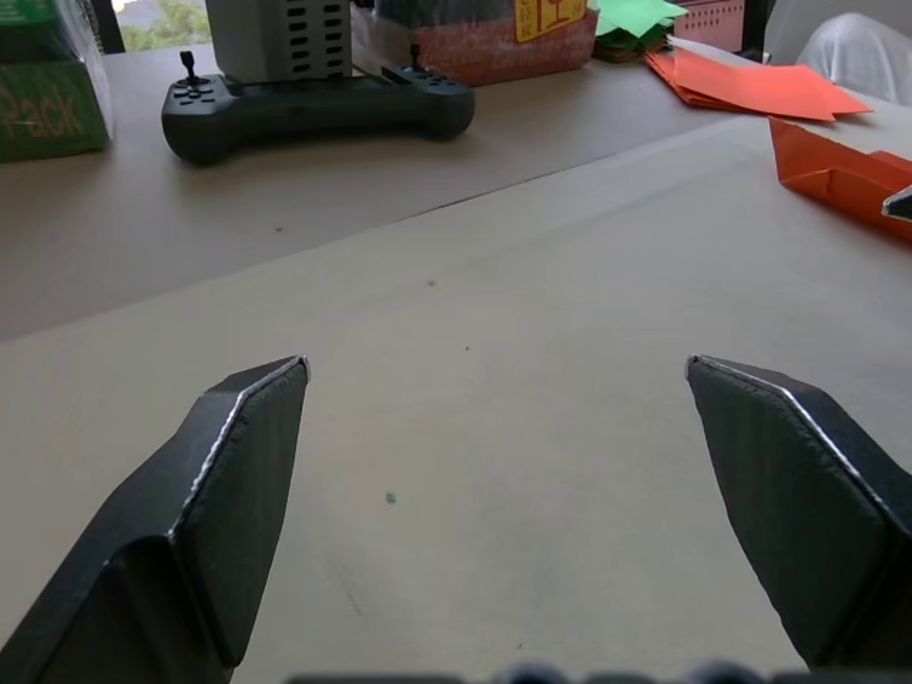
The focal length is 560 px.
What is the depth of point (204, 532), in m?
0.062
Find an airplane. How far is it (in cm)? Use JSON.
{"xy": [840, 178], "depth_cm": 33.8}
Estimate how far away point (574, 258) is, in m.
0.282
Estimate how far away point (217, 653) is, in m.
0.068
